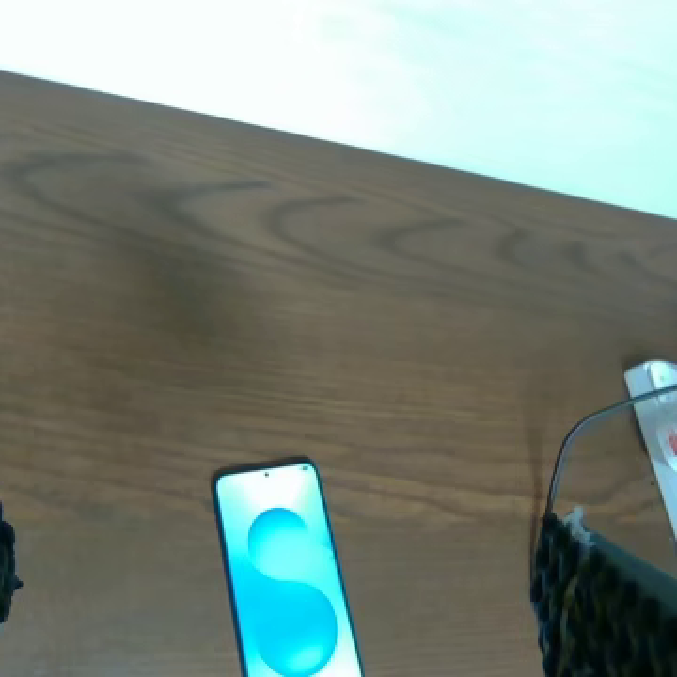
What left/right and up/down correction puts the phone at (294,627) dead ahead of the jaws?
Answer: 10mm to the right, 258mm down
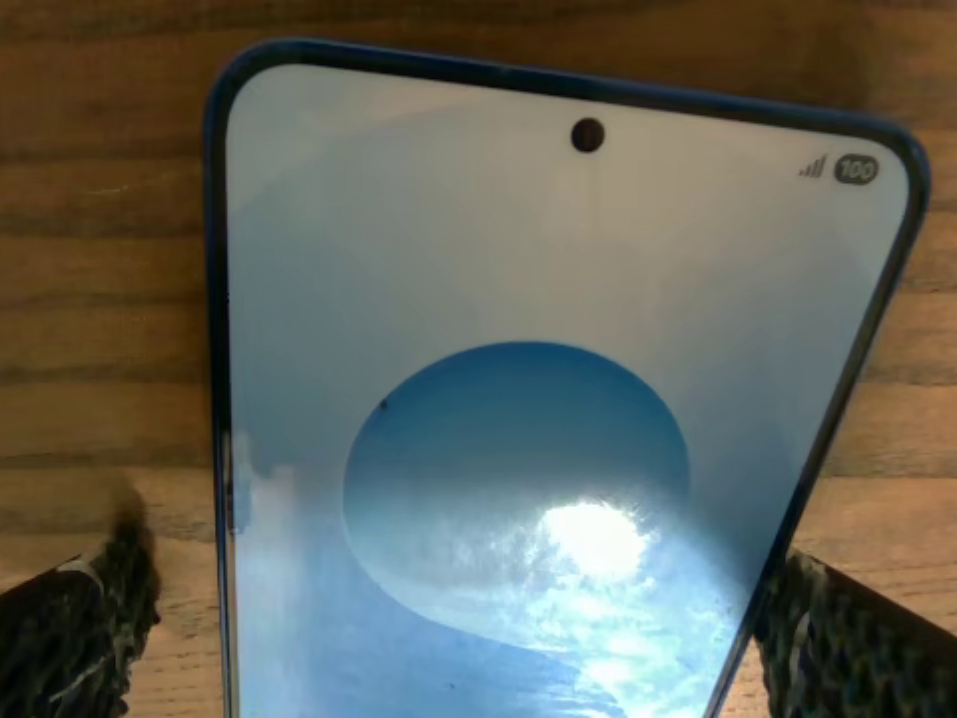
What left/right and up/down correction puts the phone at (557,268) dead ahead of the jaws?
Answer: 12mm to the right, 50mm up
